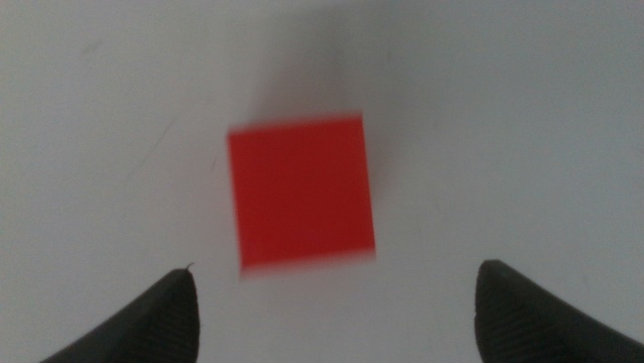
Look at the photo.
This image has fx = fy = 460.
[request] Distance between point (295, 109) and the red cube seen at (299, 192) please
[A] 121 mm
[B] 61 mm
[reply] B
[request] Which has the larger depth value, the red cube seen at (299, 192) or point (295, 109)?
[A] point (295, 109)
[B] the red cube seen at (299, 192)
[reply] A
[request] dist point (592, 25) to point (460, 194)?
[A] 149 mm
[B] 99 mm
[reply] B
